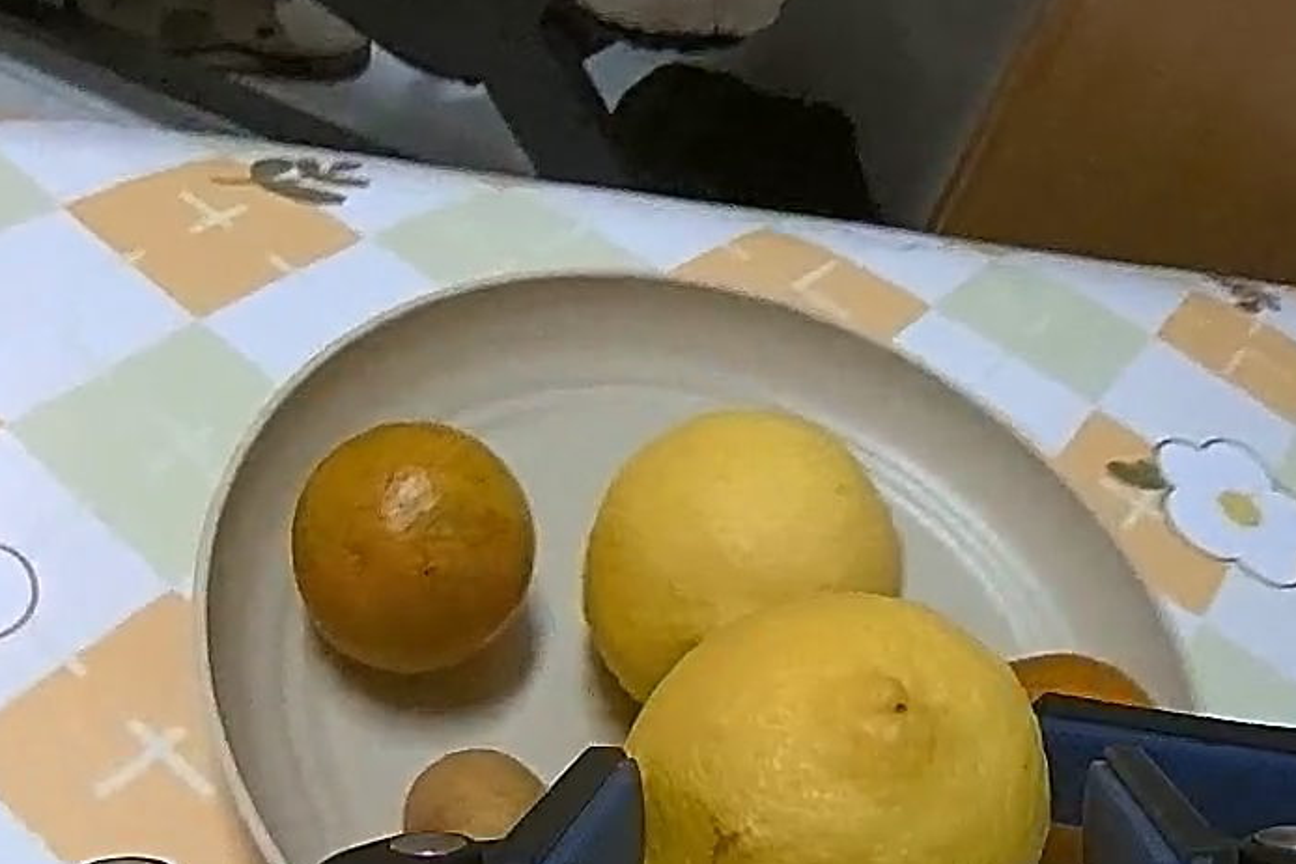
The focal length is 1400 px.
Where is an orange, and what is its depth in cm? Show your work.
Pixel: (409, 523)
Endpoints: (413, 422), (413, 672)
Span in the image = 672 - 422 = 250 px
True span ≈ 4.3 cm
Distance = focal length * true span / span in the image = 1400 * 4.3 / 250 = 24.1 cm
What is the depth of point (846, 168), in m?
1.22
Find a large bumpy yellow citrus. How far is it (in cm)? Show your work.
Pixel: (731, 514)
Endpoints: (585, 593), (868, 475)
Span in the image = sqrt((868 - 585)^2 + (593 - 475)^2) = 307 px
True span ≈ 5.3 cm
Distance = focal length * true span / span in the image = 1400 * 5.3 / 307 = 24.2 cm
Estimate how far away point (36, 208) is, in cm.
29.3
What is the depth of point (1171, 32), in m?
0.56
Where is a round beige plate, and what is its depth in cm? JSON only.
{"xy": [555, 372], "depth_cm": 29.8}
